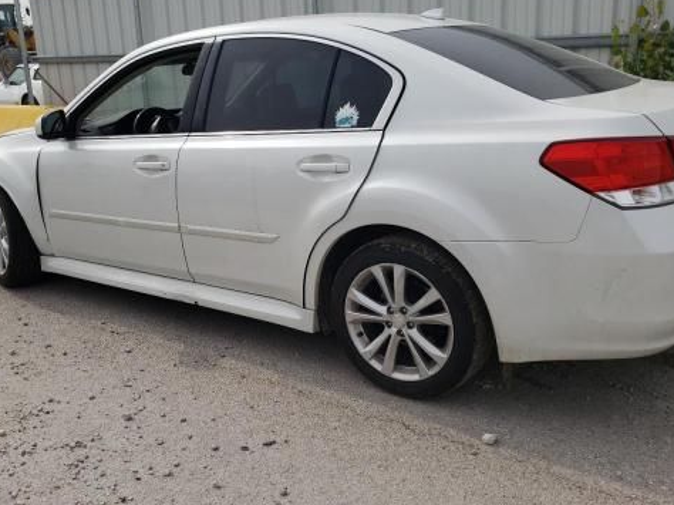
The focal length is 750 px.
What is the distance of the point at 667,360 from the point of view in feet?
12.0

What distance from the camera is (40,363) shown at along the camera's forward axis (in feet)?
13.0

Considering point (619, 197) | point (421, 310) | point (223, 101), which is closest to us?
point (619, 197)

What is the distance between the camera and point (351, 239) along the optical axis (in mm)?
3372

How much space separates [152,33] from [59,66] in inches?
94.5

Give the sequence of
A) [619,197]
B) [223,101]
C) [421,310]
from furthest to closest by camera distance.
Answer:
[223,101] > [421,310] > [619,197]

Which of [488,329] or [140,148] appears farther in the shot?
[140,148]

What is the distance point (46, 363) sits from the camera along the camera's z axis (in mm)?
3958

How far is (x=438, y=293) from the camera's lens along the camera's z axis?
10.2ft

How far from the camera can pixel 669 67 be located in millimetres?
6369

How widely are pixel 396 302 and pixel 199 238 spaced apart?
1.17m

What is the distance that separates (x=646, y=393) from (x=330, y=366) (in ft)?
4.83

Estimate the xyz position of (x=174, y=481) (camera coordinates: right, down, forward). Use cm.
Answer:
(-61, 86, 284)

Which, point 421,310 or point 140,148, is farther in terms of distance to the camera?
point 140,148

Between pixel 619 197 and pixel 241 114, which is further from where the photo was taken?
pixel 241 114

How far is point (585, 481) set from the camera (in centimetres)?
276

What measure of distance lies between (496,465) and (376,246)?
3.31 ft

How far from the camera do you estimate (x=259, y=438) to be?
3130 mm

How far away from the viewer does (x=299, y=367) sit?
12.5 ft

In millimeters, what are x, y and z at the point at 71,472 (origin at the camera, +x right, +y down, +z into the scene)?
(-1027, 853, 2918)

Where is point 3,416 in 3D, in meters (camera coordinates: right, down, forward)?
(-1.51, 0.74, 3.39)

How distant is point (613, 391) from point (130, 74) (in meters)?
3.05

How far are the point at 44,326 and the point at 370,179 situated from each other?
242 centimetres
